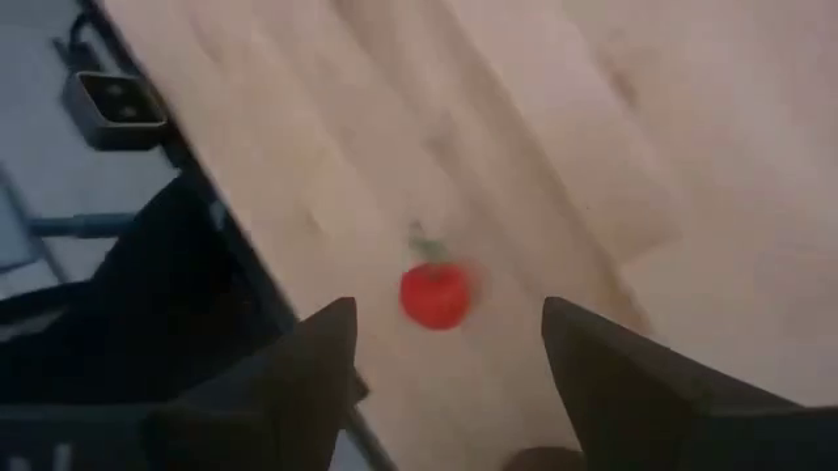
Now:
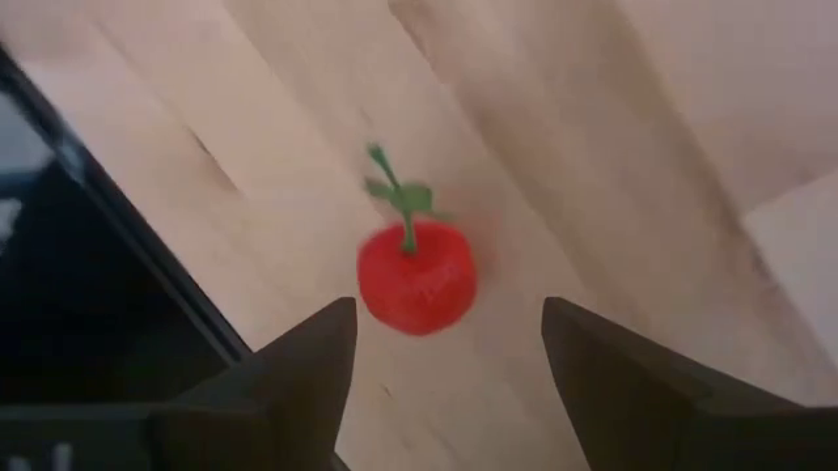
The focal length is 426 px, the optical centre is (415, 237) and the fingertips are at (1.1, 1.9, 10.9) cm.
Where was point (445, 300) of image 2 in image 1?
[452, 310]
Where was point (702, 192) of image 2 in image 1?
[591, 254]
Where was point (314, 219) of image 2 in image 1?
[370, 260]
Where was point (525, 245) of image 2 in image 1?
[498, 280]
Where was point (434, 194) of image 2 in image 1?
[446, 248]
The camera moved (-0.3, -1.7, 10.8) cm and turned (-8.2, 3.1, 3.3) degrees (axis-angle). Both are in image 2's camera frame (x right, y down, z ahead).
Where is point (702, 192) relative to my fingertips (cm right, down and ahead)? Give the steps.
In image 1: (591, 254)
Lens distortion: small
With the camera's turn undone = (591, 254) rotated by (8.2, -3.1, -3.3) degrees = (564, 184)
Disparity in x = 564 − 702 = -138 px
Pixels from centre = 564 − 415 = 149 px
Depth = (focal length × move right − pixels from centre × move ahead) ÷ disparity = (426 × (-0.3) − 149 × 10.8) ÷ (-138) = (-127.8 − 1609.2) ÷ (-138) = -1737 ÷ (-138) = 12.6 cm
Right of the camera = (x − centre x) × depth ÷ focal length = (702 − 415) × 12.6 ÷ 426 = 8.5 cm
Down from the camera = (y − centre y) × depth ÷ focal length = (192 − 237) × 12.6 ÷ 426 = -1.3 cm
From the fingertips = (right, down, depth) − fingertips = (8.5, -1.3, 12.6) − (1.1, 1.9, 10.9) = (7.4, -3.2, 1.7) cm
Would the fingertips close on that exact spot? no
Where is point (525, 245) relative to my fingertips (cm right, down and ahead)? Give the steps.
In image 1: (498, 280)
Lens distortion: small
With the camera's turn undone = (498, 280) rotated by (8.2, -3.1, -3.3) degrees = (475, 215)
Disparity in x = 475 − 525 = -50 px
Pixels from centre = 475 − 415 = 60 px
Depth = (focal length × move right − pixels from centre × move ahead) ÷ disparity = (426 × (-0.3) − 60 × 10.8) ÷ (-50) = (-127.8 − 648) ÷ (-50) = -775.8 ÷ (-50) = 15.5 cm
Right of the camera = (x − centre x) × depth ÷ focal length = (525 − 415) × 15.5 ÷ 426 = 4.0 cm
Down from the camera = (y − centre y) × depth ÷ focal length = (245 − 237) × 15.5 ÷ 426 = 0.3 cm
From the fingertips = (right, down, depth) − fingertips = (4.0, 0.3, 15.5) − (1.1, 1.9, 10.9) = (2.9, -1.6, 4.6) cm
Would the fingertips close on that exact spot? no
